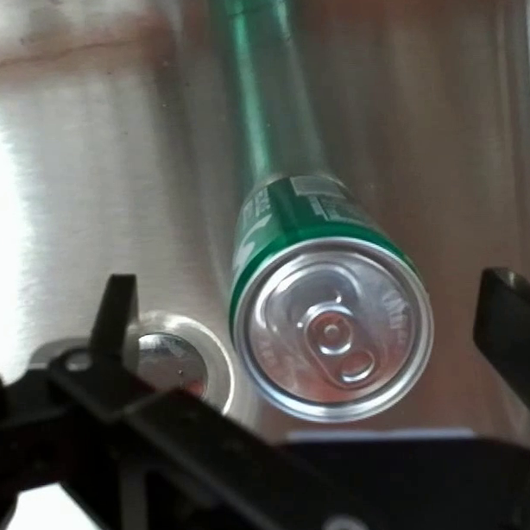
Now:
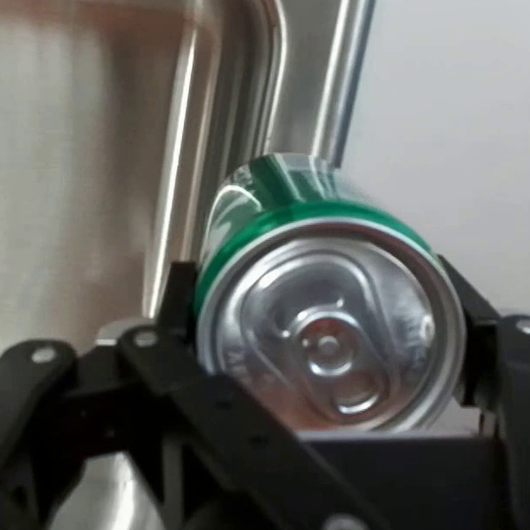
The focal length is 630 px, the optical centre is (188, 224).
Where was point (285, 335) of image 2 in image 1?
moved
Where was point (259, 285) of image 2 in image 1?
moved
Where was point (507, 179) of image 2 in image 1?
out of view
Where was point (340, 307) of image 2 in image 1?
moved
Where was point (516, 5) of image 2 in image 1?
out of view
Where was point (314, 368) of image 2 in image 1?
moved
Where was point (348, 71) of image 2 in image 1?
out of view
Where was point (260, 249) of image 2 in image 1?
moved
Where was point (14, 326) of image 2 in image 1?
hidden
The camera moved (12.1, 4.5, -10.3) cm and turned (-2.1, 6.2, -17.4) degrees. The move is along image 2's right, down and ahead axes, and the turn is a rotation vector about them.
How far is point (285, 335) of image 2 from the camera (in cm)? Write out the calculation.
In image 1: it moved, so can't triangulate
Estimated depth ≈ 13.8 cm
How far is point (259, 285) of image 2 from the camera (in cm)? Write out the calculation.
In image 1: it moved, so can't triangulate
Estimated depth ≈ 13.7 cm
